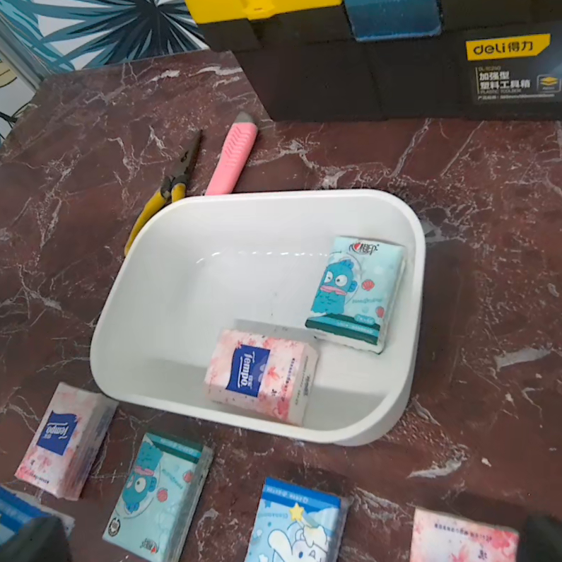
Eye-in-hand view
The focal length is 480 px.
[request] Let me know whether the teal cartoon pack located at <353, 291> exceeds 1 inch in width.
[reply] yes
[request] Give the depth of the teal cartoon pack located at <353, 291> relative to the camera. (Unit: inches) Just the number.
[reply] 13.4
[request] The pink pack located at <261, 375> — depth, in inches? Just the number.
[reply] 13.3
